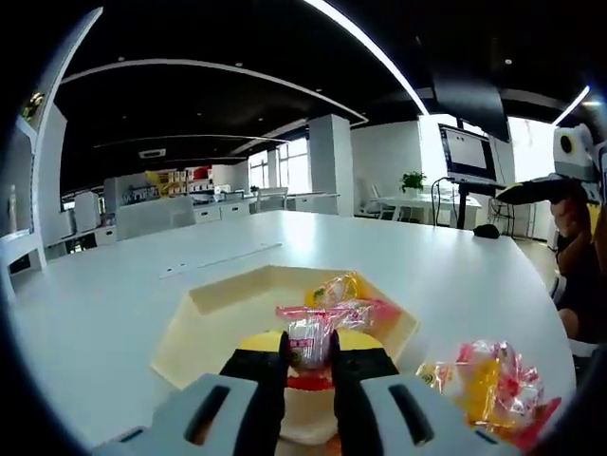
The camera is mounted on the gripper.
> Depth-wise, which is further back, the spot at (371, 161) or the cream bowl at pixel (219, 314)?
The spot at (371, 161).
> Is the spot at (314, 115) less than 8 ft from the camera?
No.
> The spot at (406, 139) — depth (feet)?
12.9 ft.
